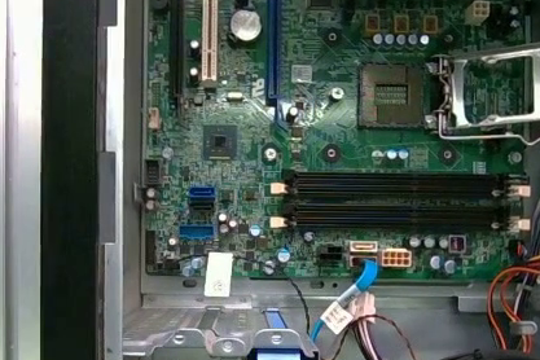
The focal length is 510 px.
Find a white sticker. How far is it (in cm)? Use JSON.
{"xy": [220, 260], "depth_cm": 27.4}
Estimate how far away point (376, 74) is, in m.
0.328
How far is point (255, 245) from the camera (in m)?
0.330
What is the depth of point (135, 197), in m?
0.313
